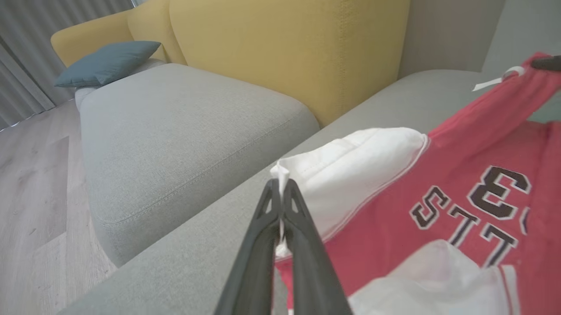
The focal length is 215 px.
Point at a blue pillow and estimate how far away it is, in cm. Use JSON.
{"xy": [105, 63], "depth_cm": 113.1}
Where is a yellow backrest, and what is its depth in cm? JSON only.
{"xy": [284, 48], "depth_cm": 58.5}
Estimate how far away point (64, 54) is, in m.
1.785
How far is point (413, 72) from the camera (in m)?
0.665
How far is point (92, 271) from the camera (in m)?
0.684
